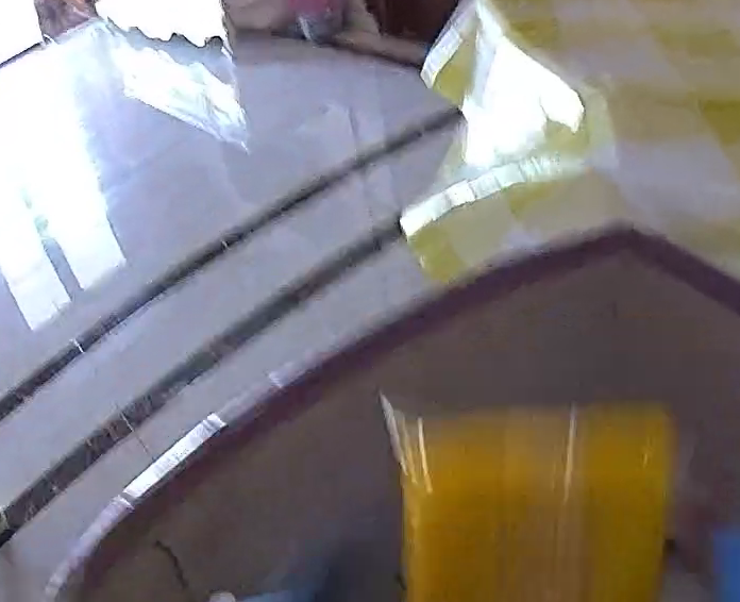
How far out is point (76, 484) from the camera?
3.972 ft

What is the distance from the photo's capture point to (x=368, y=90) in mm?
2337

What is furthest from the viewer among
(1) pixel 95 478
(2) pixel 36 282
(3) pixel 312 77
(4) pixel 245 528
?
(3) pixel 312 77

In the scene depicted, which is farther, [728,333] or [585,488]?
[728,333]

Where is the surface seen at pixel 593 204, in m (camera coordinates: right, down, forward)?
(0.091, -0.041, 0.259)

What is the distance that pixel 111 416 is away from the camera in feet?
4.382

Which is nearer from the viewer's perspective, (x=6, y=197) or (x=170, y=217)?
(x=170, y=217)

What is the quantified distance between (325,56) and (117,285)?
1473mm

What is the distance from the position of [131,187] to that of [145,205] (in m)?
0.175

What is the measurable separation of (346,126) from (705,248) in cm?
202.3

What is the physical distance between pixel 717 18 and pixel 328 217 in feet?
4.601

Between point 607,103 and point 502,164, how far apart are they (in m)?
0.065

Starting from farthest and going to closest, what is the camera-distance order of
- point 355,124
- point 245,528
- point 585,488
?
point 355,124 > point 245,528 > point 585,488

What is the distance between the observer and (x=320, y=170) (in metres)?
1.945

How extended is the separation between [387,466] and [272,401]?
5.7cm

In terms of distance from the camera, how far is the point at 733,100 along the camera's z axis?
28.4 cm

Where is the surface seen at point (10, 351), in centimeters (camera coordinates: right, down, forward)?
(-99.8, 10.4, 159.6)

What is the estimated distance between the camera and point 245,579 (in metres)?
0.210

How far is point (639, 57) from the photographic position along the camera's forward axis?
33.3cm

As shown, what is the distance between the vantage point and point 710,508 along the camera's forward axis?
0.796ft

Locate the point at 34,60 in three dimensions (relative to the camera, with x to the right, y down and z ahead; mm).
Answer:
(-2455, -1693, 3977)

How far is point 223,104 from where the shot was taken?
8.194 ft

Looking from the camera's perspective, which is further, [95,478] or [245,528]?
[95,478]
